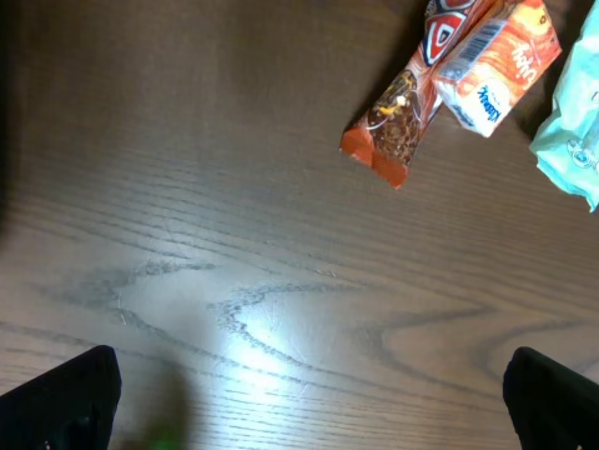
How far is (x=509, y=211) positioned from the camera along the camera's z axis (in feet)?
0.99

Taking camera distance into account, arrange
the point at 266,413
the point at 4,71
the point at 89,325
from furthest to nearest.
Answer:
1. the point at 266,413
2. the point at 89,325
3. the point at 4,71

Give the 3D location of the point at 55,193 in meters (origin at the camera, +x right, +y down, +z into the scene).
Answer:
(-0.157, -0.020, 0.264)

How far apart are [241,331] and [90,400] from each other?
0.724 ft

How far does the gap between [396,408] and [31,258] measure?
29.7 centimetres

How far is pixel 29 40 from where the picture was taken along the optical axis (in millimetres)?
241

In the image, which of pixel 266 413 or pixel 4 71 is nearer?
pixel 4 71

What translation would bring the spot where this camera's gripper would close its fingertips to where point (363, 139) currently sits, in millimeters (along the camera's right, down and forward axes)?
(40, -89, 166)

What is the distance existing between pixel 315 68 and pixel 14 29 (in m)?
0.18

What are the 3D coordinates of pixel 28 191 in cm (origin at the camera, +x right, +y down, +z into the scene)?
(-17.3, -2.1, 26.2)

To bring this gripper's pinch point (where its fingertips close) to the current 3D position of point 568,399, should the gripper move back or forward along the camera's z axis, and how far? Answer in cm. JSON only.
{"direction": "back", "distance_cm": 2.5}

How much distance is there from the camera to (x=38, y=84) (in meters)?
0.25

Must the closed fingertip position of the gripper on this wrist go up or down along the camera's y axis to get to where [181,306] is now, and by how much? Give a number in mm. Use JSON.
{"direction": "down", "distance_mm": 25}

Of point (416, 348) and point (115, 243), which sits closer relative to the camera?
point (115, 243)

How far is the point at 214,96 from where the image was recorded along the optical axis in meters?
0.26

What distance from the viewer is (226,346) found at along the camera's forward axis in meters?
0.30

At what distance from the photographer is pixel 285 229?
287 mm

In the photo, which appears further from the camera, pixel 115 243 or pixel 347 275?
pixel 347 275

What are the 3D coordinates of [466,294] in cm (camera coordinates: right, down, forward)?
(13.2, 5.5, 31.6)

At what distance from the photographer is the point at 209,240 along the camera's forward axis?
11.14 inches

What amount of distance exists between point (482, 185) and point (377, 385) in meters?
0.18

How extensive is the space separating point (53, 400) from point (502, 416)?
382 millimetres

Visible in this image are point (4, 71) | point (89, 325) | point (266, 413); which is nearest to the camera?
point (4, 71)

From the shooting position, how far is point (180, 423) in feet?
1.04

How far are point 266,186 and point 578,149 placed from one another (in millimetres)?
206

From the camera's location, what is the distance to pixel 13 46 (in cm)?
24.1

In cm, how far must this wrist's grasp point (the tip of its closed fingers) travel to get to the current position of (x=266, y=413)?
25.6
